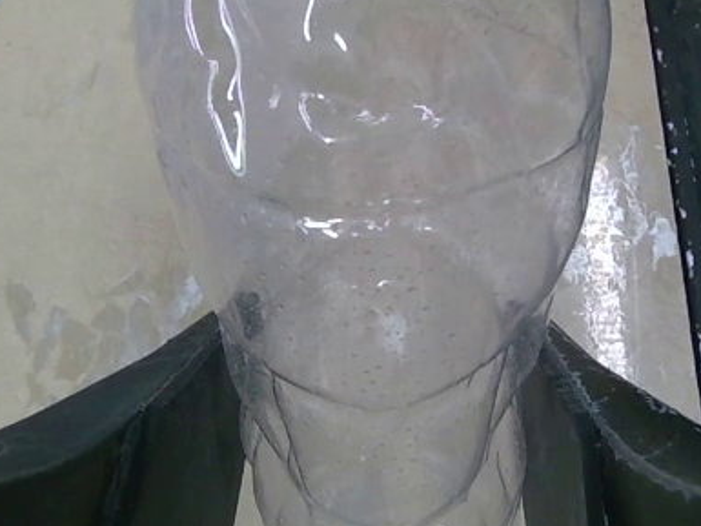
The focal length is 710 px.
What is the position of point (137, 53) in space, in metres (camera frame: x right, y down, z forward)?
(-0.119, -0.118, 0.402)

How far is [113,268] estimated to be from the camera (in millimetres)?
372

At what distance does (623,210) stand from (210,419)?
0.910 ft

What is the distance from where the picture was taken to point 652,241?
0.332 m

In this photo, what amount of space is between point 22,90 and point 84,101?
3.9 centimetres

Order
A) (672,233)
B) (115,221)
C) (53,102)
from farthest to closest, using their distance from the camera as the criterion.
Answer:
1. (53,102)
2. (115,221)
3. (672,233)

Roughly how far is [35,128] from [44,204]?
0.155 ft

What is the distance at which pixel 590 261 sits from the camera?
0.335m

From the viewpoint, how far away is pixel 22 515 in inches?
2.49

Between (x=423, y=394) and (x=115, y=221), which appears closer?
(x=423, y=394)

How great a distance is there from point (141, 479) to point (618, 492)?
54 millimetres

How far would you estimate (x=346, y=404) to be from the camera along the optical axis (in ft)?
0.303

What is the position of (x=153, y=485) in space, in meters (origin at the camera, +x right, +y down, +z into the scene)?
(-0.024, 0.027, 0.092)

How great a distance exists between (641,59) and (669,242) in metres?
0.103

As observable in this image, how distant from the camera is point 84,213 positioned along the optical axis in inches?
15.10

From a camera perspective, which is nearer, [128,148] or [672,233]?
[672,233]

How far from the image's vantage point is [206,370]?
0.369 feet

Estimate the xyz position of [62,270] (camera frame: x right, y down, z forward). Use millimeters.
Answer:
(-145, 3, 376)

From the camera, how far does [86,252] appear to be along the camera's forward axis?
377 mm

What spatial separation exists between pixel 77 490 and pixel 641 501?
5.3 centimetres

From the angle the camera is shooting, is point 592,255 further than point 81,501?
Yes

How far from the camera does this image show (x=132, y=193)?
15.06 inches

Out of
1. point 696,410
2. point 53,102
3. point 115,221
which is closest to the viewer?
point 696,410
